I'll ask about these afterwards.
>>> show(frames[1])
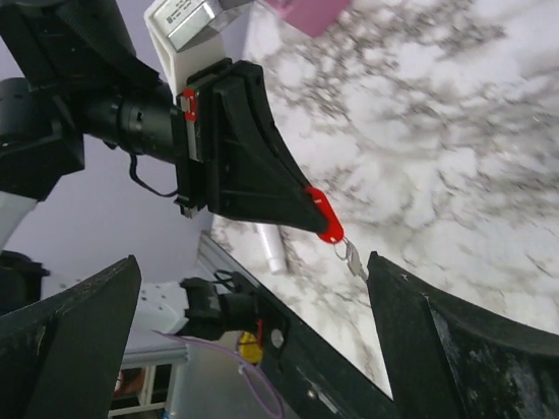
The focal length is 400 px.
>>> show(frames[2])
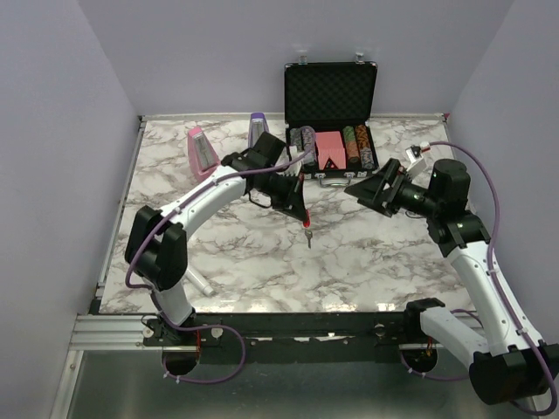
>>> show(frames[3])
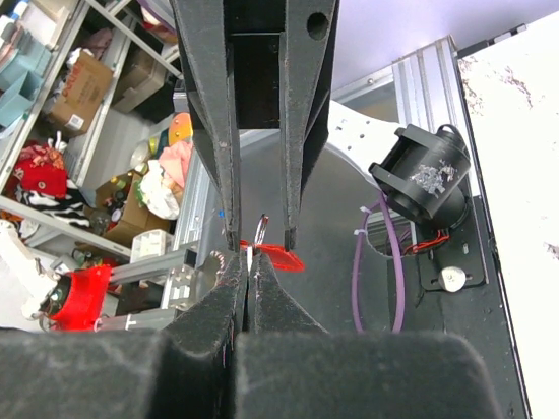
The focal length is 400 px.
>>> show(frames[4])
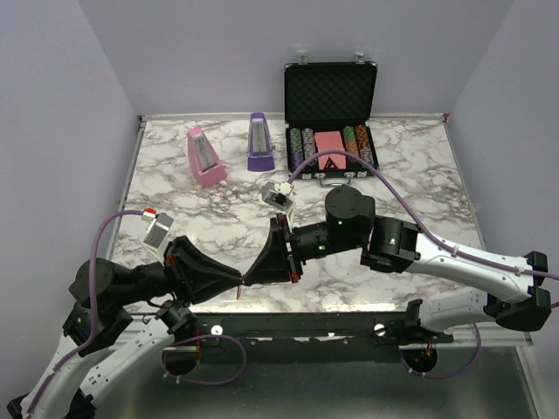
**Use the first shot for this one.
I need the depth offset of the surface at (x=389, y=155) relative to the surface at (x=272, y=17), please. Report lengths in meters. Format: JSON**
{"answer_m": -0.258}

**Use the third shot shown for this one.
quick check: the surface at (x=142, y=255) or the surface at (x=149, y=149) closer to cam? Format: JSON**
{"answer": "surface at (x=142, y=255)"}

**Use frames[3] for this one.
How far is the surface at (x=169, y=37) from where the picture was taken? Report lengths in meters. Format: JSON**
{"answer_m": 2.259}

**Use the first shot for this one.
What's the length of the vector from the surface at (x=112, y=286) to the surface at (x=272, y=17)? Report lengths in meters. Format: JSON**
{"answer_m": 0.710}

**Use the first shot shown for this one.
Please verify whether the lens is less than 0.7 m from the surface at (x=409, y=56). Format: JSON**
{"answer": true}

